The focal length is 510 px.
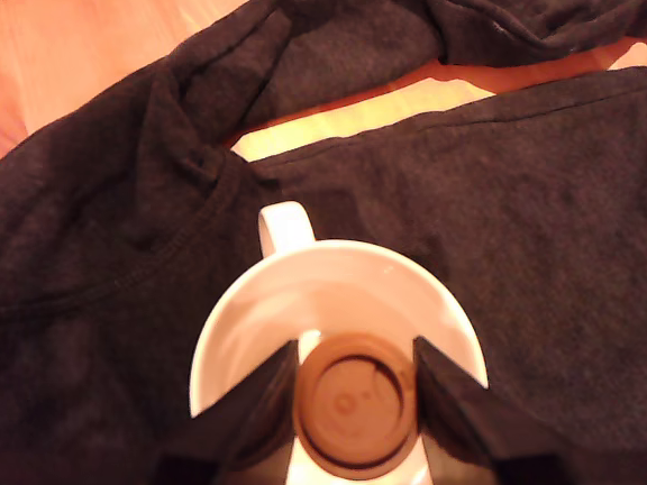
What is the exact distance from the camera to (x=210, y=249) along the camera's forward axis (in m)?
0.223

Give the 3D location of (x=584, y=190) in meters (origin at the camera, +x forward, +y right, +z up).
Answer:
(0.263, 0.136, 0.027)

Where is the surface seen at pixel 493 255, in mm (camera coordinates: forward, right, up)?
(243, 82, -6)

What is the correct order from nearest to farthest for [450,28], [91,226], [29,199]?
[29,199]
[91,226]
[450,28]

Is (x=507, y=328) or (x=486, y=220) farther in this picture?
(x=486, y=220)

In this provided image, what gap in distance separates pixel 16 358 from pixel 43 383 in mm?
13

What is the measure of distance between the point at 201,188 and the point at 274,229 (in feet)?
0.237

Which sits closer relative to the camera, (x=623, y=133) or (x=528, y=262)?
(x=528, y=262)

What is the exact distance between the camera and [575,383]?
0.726ft

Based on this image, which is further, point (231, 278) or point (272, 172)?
point (272, 172)

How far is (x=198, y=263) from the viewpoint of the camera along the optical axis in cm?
22.1

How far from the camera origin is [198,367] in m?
0.137

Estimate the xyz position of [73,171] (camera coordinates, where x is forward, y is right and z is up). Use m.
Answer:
(0.211, -0.102, 0.029)

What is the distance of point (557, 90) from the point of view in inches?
11.27

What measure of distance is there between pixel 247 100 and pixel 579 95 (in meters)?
0.186

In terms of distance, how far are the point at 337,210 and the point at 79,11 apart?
18.2 centimetres

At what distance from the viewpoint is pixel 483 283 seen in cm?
23.7

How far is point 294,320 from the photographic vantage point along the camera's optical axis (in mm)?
179

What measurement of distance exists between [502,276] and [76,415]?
0.188 metres

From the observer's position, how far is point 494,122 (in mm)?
274

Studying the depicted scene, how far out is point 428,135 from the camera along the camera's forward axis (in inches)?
10.42

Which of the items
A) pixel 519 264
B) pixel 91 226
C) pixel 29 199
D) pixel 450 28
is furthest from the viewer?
pixel 450 28

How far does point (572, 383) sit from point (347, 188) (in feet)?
0.440
